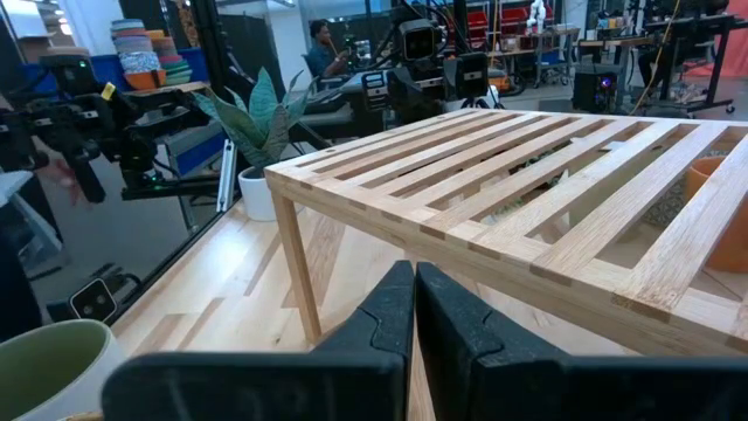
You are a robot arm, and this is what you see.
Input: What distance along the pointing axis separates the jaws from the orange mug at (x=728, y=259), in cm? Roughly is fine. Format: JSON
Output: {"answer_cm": 25}
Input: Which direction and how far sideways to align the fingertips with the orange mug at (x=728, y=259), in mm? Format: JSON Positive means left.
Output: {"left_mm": -345}
